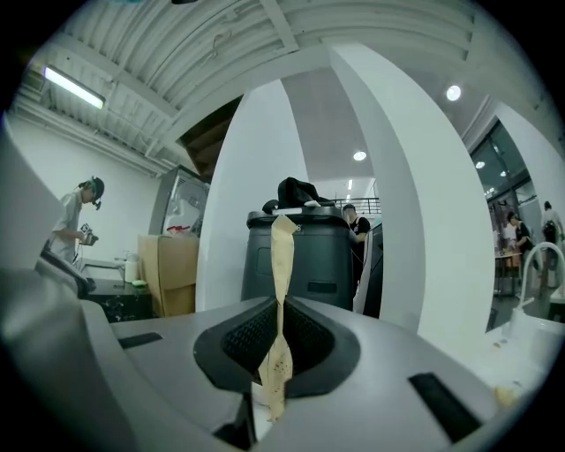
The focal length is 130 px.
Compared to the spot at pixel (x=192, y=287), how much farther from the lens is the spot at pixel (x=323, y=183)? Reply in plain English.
Close to 5814 mm.
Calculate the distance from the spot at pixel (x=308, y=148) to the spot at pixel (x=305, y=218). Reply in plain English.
Approximately 5521 mm.
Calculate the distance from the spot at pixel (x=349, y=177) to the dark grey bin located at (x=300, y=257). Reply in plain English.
Roughly 6878 mm in a straight line.
